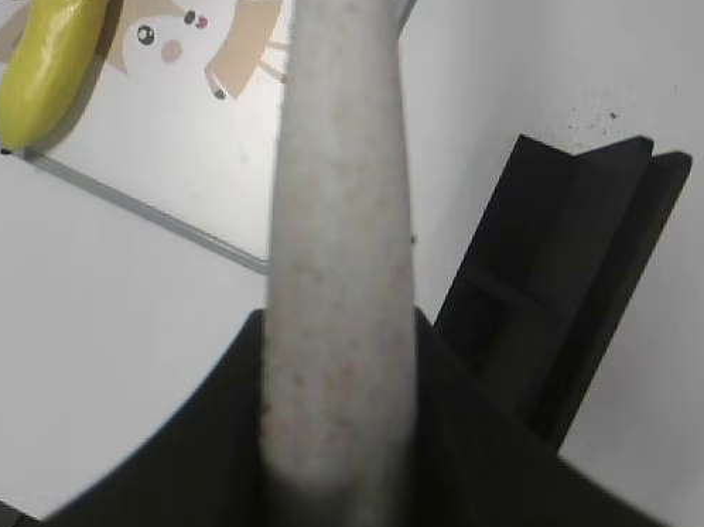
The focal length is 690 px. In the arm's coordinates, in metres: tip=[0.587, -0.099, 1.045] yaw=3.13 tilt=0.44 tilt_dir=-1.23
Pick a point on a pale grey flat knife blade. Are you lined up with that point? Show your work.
Pale grey flat knife blade: at (339, 187)
Where the gripper would land: (338, 362)
Error right in the image ≈ 0.007 m
Error up in the image ≈ 0.030 m
Image right, in the arm's axes = (cos(yaw), sin(yaw)) = (cos(3.13), sin(3.13)) = (-1.000, 0.012)
Image up, in the arm's axes = (-sin(yaw), cos(yaw)) = (-0.012, -1.000)
Move = error right × image right + error up × image up = 0.007 × (-1.000, 0.012) + 0.030 × (-0.012, -1.000) = (-0.007, -0.030) m
New position = tip + move = (0.587, -0.099) + (-0.007, -0.030) = (0.580, -0.129) m
Distance to move = √((-0.007)² + (-0.030)²) = 0.031 m
Lined up (within 0.02 m)? 0.031 ≥ 0.02, so no
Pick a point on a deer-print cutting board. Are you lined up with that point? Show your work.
Deer-print cutting board: at (232, 137)
Where the gripper would land: (338, 362)
Error right in the image ≈ -0.096 m
Error up in the image ≈ 0.065 m
Image right, in the arm's axes = (cos(yaw), sin(yaw)) = (cos(3.13), sin(3.13)) = (-1.000, 0.012)
Image up, in the arm's axes = (-sin(yaw), cos(yaw)) = (-0.012, -1.000)
Move = error right × image right + error up × image up = -0.096 × (-1.000, 0.012) + 0.065 × (-0.012, -1.000) = (0.095, -0.066) m
New position = tip + move = (0.587, -0.099) + (0.095, -0.066) = (0.682, -0.165) m
Distance to move = √(0.095² + (-0.066)²) = 0.116 m
Lined up (within 0.02 m)? 0.116 ≥ 0.02, so no
